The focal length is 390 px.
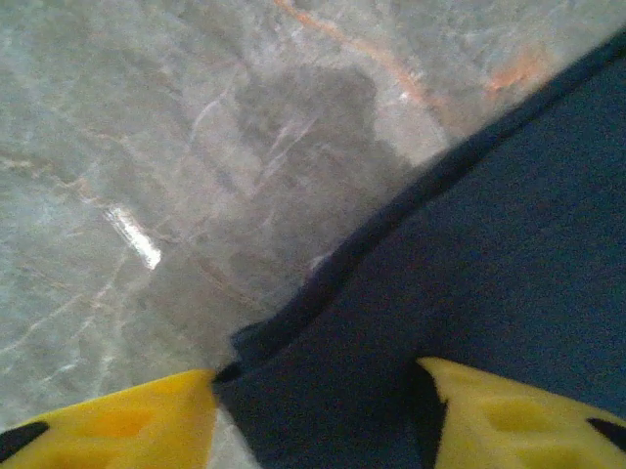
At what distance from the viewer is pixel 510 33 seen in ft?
0.244

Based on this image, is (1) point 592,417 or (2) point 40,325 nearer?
(1) point 592,417

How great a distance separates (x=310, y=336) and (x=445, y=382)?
29mm

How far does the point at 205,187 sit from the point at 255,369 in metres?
0.042

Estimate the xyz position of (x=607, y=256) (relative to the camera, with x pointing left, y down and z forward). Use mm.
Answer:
(-66, 5, 84)

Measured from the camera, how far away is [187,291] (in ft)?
0.288

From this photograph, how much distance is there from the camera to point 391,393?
0.295 ft

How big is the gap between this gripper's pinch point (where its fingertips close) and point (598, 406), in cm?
7.0

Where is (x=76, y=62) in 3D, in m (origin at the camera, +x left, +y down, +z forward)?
(0.045, -0.034, 0.075)

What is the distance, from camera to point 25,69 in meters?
0.075

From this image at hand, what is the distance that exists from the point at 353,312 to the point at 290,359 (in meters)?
0.018

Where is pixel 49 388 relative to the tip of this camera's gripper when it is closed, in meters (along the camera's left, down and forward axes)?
(0.065, 0.003, 0.001)

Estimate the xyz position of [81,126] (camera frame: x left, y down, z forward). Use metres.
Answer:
(0.046, -0.022, 0.078)

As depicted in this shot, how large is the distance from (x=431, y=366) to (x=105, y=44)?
0.308ft

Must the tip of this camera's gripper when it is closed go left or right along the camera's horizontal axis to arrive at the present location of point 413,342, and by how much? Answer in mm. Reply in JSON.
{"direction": "right", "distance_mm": 23}

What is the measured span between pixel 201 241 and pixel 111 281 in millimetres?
23

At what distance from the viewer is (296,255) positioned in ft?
0.281

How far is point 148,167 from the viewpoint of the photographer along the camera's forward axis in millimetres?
80

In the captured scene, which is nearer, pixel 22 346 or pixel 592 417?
pixel 592 417

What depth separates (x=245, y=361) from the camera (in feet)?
0.294

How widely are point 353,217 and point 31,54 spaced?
0.072m

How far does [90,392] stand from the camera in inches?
3.73

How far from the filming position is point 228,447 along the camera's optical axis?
3.93 inches
